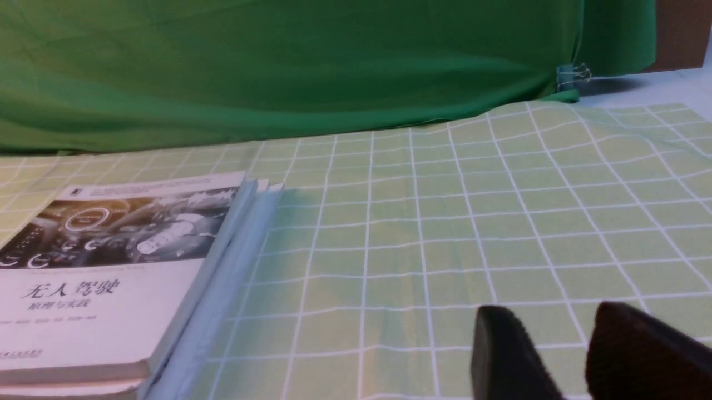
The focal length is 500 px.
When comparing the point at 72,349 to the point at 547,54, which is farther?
the point at 547,54

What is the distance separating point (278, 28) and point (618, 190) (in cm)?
38.2

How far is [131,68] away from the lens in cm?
59.5

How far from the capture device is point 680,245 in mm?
342

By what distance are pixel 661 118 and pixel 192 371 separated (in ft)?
1.626

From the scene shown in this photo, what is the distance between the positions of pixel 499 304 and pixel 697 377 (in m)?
0.243

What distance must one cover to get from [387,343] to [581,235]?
0.169 meters

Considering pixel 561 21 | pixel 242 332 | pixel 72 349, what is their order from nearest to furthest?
pixel 72 349 < pixel 242 332 < pixel 561 21

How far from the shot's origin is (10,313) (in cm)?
29.2

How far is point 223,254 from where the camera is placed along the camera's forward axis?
36.1 centimetres

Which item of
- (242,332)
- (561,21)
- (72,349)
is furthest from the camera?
(561,21)

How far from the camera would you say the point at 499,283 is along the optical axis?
0.337m

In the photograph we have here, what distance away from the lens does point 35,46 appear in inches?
23.28

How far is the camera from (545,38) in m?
0.554

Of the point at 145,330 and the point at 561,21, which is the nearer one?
the point at 145,330

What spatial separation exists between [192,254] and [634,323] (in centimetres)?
28.3

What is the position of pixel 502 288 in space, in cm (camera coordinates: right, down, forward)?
(8.9, 5.2, 33.3)

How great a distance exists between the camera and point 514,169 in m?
0.463

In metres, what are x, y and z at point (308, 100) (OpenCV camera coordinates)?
(-0.069, -0.129, 0.598)

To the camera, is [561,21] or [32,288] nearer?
[32,288]

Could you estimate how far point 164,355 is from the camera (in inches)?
10.24

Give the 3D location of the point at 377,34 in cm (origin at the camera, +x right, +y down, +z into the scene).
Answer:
(1.2, -19.3, 55.7)

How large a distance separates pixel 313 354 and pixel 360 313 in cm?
4.3
